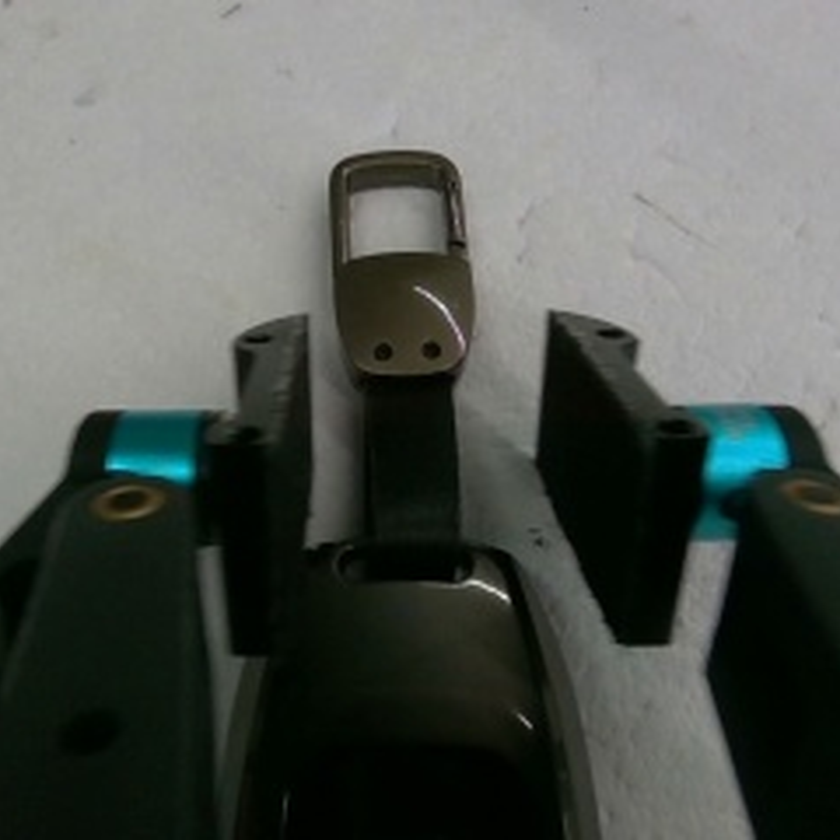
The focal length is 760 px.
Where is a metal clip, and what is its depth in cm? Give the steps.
Position in the image: (407, 292)
Endpoints: (333, 267), (465, 261)
Size in the image = √((465 - 333)² + (267 - 261)²) = 132 px
Actual size ≈ 1.9 cm
Distance = focal length · actual size / size in the image = 760 · 1.9 / 132 = 10.9 cm
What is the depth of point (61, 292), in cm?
12.0
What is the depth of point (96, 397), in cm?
11.3
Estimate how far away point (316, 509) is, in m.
0.105
